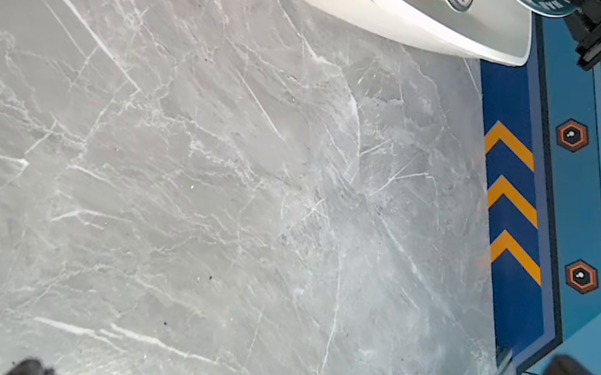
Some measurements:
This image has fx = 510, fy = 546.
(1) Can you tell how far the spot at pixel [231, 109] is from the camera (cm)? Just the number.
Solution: 33.4
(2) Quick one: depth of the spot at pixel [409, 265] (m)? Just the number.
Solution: 0.555
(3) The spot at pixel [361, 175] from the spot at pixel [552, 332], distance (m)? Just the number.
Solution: 0.529
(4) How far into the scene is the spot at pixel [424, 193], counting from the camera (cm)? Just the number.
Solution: 58.4
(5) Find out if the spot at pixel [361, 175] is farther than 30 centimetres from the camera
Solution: Yes
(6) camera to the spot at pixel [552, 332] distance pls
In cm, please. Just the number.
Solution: 82.5
